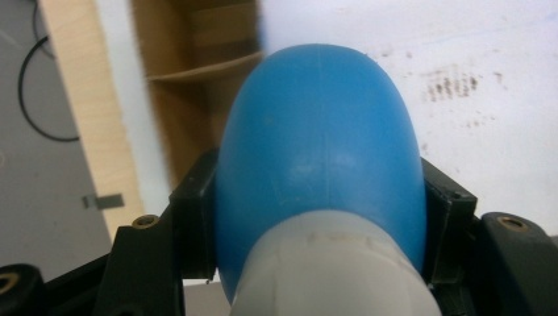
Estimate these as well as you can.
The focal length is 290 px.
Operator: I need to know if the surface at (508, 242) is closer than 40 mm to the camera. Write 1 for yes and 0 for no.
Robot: 0
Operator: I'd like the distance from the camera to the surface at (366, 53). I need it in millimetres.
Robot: Its depth is about 374 mm.
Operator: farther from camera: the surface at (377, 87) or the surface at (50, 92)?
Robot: the surface at (50, 92)
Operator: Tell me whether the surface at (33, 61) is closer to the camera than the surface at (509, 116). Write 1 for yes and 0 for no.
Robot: 0
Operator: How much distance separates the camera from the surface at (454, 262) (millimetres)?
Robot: The depth is 79 mm.
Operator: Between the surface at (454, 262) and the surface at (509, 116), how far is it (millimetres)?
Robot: 413 mm or so.
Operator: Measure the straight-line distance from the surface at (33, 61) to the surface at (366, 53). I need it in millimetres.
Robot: Around 1285 mm, point to point.
